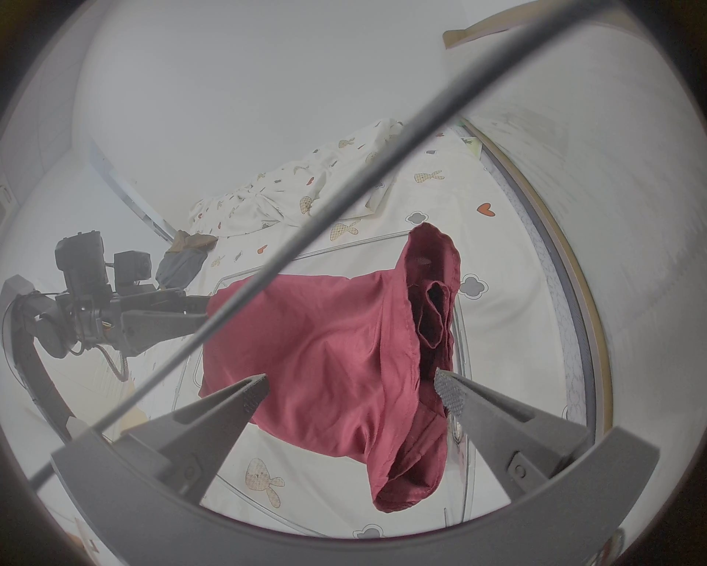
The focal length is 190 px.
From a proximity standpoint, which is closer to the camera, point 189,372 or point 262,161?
point 189,372

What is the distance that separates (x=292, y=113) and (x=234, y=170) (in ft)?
1.989

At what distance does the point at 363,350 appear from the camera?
0.173 m

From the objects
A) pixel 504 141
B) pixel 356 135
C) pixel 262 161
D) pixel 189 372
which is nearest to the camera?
pixel 504 141

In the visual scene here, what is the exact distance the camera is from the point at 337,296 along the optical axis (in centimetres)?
19.9

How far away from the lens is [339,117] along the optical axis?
2.439 ft

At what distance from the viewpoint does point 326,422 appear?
181mm

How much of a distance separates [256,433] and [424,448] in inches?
11.27

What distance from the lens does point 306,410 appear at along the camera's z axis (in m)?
0.182

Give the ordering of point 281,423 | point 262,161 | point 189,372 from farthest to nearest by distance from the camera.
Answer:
1. point 262,161
2. point 189,372
3. point 281,423

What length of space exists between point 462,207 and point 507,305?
0.744ft

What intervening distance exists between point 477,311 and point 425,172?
42.6 cm

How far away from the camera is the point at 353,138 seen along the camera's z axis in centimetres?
75.1

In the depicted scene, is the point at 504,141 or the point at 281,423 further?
the point at 504,141

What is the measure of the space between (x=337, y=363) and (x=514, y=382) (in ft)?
0.697

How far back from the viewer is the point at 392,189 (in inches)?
18.61

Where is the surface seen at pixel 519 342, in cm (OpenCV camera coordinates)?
(21.1, 7.4, 19.0)

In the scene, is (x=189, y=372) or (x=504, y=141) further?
(x=189, y=372)

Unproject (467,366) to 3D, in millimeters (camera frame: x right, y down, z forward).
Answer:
(142, 101, 205)

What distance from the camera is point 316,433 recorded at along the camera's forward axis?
0.175m

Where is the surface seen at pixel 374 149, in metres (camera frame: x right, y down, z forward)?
(0.064, -0.413, 0.507)

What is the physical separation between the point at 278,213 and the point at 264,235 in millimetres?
104

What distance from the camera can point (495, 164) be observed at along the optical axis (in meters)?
0.387
